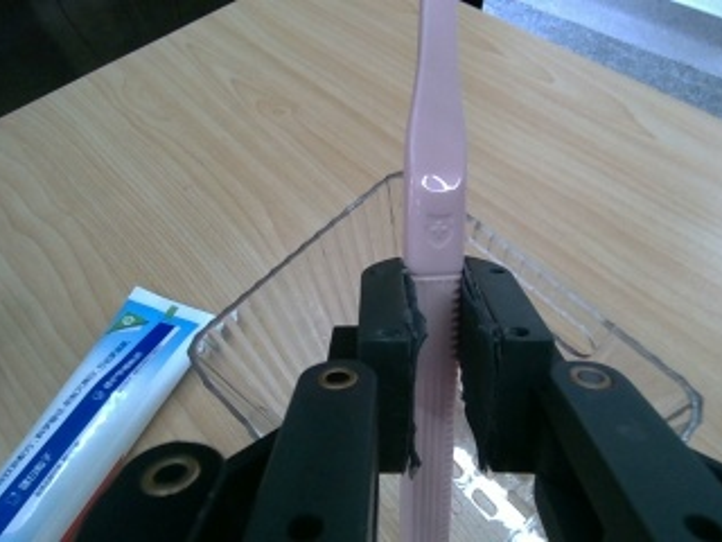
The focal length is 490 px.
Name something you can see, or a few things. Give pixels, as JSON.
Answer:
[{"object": "clear cup", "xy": [251, 339]}]

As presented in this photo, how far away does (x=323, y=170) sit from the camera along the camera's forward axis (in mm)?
331

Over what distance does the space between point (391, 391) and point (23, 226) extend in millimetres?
346

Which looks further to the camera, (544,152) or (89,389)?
(544,152)

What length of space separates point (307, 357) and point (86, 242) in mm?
204

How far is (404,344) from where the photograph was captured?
74 millimetres

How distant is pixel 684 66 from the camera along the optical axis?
4.059ft

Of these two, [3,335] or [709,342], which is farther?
[3,335]

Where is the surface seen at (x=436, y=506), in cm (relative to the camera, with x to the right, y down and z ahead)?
(1.7, 5.2, 10.7)

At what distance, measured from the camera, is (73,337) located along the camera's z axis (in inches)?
11.05

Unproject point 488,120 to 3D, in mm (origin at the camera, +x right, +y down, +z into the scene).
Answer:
(90, -106, 340)

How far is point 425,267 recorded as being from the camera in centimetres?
9.0

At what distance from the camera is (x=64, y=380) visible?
267mm

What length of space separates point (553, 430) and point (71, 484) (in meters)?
0.218

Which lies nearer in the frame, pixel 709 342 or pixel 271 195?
pixel 709 342

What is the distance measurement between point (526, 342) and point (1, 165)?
1.389ft

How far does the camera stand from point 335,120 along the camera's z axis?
35.7 cm

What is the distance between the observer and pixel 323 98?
0.373m
